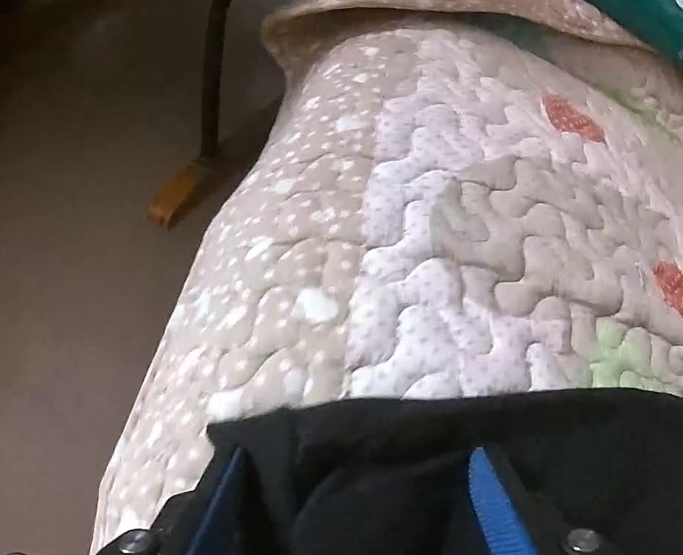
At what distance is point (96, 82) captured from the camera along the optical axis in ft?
1.992

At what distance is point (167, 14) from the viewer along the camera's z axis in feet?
2.429

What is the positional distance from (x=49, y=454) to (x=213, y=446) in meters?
0.374

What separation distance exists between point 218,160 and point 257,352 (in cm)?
39.7

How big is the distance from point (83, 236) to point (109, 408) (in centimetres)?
21.3

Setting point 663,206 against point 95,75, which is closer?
point 663,206

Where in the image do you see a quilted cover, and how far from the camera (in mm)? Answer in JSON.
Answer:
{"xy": [475, 222], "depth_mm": 164}

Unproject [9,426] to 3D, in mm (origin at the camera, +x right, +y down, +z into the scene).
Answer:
(-352, 142, 360)

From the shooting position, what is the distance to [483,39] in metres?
0.247

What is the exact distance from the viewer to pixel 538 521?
74mm

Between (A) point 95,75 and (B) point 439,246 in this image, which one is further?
(A) point 95,75

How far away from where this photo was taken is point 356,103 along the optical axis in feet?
0.656

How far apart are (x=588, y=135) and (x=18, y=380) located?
54.5 centimetres

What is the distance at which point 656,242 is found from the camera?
19.2 cm

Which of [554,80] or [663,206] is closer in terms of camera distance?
[663,206]

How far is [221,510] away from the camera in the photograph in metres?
0.087

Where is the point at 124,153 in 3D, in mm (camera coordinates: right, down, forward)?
(-294, -176, 550)

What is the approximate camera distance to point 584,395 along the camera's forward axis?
0.426ft
